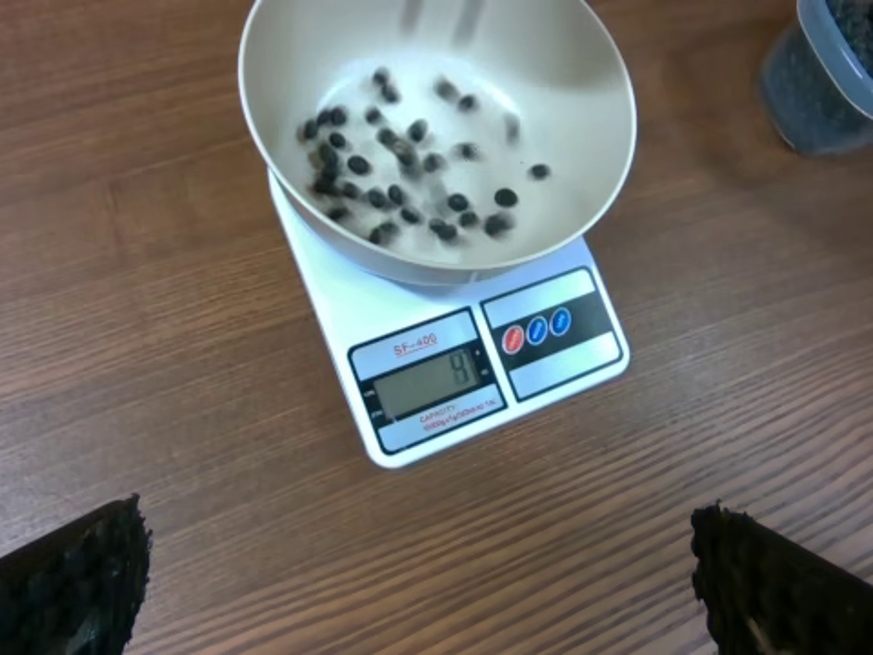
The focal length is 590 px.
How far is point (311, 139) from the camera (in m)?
0.289
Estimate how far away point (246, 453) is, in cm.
28.5
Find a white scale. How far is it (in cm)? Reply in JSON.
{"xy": [471, 353], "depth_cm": 30.0}
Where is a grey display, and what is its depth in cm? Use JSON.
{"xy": [439, 379], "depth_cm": 29.4}
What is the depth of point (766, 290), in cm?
37.1
